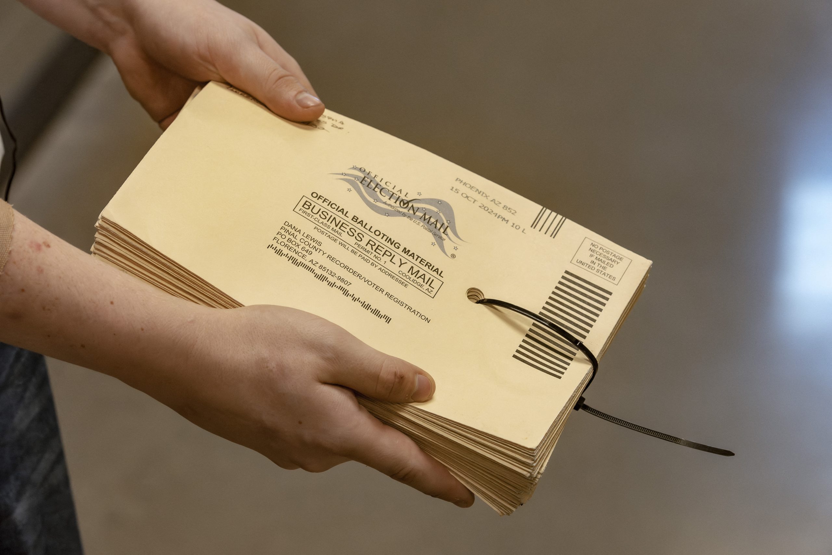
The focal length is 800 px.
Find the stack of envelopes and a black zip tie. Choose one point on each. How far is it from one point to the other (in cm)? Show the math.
Stack of envelopes: pixel (383, 271), depth ≈ 39.4 cm
Black zip tie: pixel (596, 369), depth ≈ 38.7 cm
Difference in the image plane ≈ 11.3 cm
Depth difference = 39.4 - 38.7 = 0.7 cm
Total distance = √(difference in the image plane² + depth difference²) = √(11.3² + 0.7²) = 11.3 cm
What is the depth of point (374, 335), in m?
0.38
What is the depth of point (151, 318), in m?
0.37
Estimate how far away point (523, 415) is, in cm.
36.3
